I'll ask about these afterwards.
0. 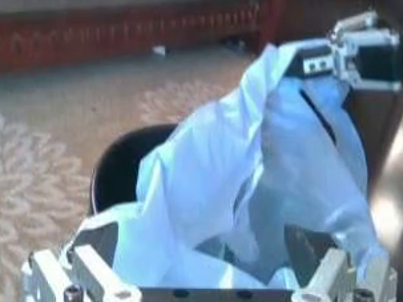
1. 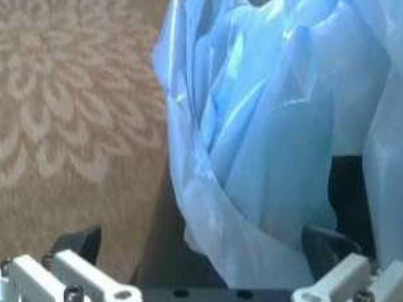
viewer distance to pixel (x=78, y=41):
651 millimeters
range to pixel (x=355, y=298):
130 millimeters
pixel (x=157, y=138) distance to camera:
581 millimeters
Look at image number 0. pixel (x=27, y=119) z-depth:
856 millimeters
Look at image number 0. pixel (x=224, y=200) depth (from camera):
314 millimeters
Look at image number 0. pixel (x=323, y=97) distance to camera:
426 millimeters
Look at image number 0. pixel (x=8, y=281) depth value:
583 millimeters
